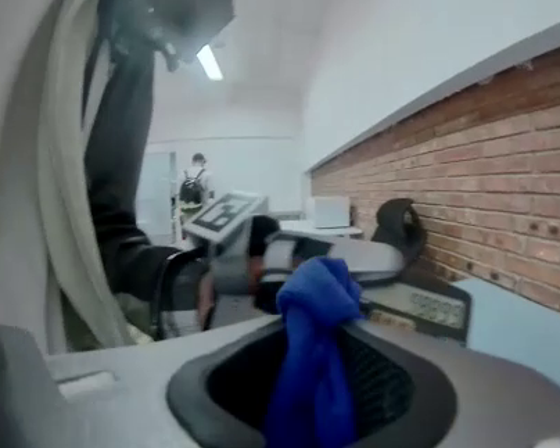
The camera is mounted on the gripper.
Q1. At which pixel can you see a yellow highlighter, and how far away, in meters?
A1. no yellow highlighter in this image

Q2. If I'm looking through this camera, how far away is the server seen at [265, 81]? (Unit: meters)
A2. server not visible

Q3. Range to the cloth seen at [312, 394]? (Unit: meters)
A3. roughly 0.09 meters

